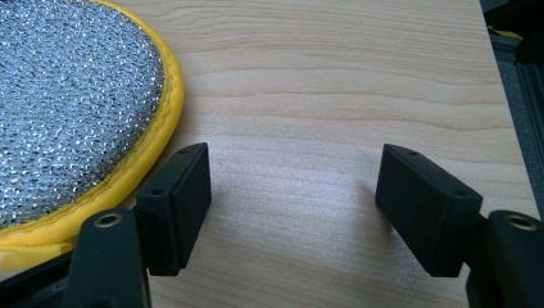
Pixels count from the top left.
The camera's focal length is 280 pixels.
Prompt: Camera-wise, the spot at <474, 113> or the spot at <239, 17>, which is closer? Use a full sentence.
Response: Comparing the spot at <474, 113> with the spot at <239, 17>, the nearer to the camera is the spot at <474, 113>.

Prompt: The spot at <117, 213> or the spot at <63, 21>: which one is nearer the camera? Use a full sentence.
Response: From the camera's viewpoint, the closer of the spot at <117, 213> and the spot at <63, 21> is the spot at <117, 213>.

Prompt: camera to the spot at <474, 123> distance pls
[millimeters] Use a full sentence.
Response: The spot at <474, 123> appears at a camera distance of 128 mm.

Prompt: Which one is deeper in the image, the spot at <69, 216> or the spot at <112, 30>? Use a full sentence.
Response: Seen from the camera, of the spot at <112, 30> and the spot at <69, 216> the further one is the spot at <112, 30>.

